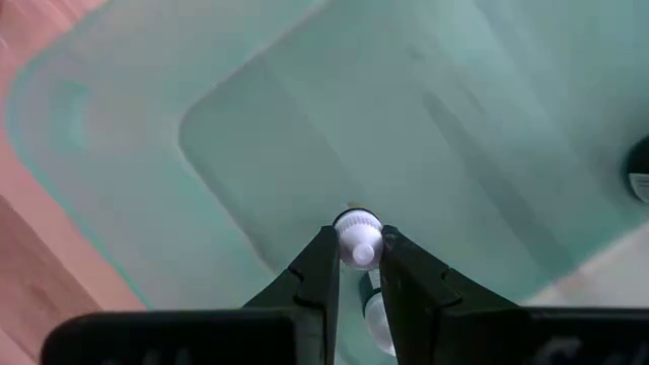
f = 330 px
the spot at pixel (215,105) z distance from camera	14.9 centimetres
the spot at pixel (169,157)–the spot at pixel (148,69) distance	4.1 centimetres
the spot at pixel (485,52) depth estimate	14.5 centimetres
line length the spot at pixel (565,167) to the spot at pixel (485,52)	6.5 centimetres
lens-to-spot at pixel (93,73) distance	14.8 centimetres
depth of the spot at pixel (148,69)	14.7 centimetres
distance camera to the spot at pixel (184,280)	15.6 centimetres
